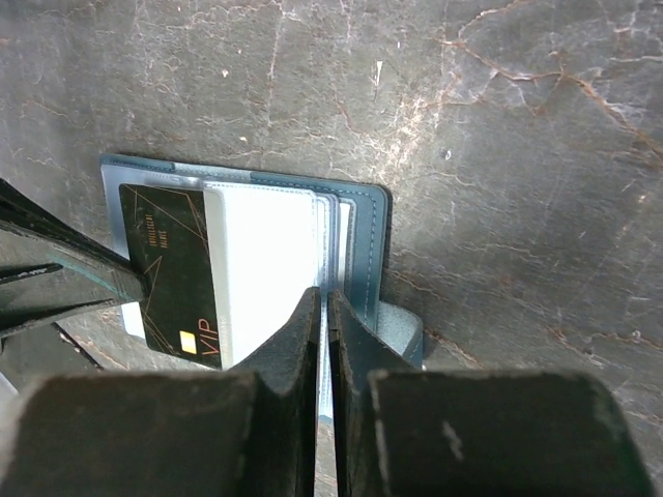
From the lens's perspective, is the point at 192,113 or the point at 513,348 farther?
the point at 192,113

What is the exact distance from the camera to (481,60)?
0.112 meters

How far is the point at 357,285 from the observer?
0.483 feet

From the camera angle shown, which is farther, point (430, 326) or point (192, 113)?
point (192, 113)

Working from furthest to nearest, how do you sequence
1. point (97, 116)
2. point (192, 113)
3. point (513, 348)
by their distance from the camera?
point (97, 116) → point (192, 113) → point (513, 348)

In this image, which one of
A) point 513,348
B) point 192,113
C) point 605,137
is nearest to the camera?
point 605,137

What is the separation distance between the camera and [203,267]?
174 mm

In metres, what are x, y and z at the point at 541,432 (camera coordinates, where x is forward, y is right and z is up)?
(0.031, 0.016, -0.014)

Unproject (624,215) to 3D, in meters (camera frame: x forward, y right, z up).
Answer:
(0.105, 0.077, 0.009)

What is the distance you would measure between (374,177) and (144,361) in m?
0.194

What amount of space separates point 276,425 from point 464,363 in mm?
110

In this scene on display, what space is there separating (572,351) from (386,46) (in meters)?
0.108

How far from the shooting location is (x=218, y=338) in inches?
7.24

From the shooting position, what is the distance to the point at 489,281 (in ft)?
0.418

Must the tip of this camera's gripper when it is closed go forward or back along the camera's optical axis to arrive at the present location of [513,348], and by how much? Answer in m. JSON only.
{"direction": "back", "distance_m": 0.020}

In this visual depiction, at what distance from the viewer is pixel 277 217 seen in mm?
153

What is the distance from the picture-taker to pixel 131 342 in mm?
251

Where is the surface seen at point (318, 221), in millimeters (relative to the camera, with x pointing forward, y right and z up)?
(146, -4, 10)

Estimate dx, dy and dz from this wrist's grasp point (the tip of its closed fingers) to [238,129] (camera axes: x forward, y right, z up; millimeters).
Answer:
(13, -34, 66)

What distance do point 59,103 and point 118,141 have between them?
0.053 meters

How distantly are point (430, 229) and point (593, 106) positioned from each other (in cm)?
5.5

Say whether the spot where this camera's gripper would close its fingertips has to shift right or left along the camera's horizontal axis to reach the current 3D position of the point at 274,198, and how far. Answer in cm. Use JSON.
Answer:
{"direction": "left", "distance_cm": 1.9}

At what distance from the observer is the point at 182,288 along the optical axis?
183 millimetres

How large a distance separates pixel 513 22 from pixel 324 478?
0.196 m

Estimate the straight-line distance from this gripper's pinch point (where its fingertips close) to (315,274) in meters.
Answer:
0.010

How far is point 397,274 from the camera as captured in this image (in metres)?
0.143
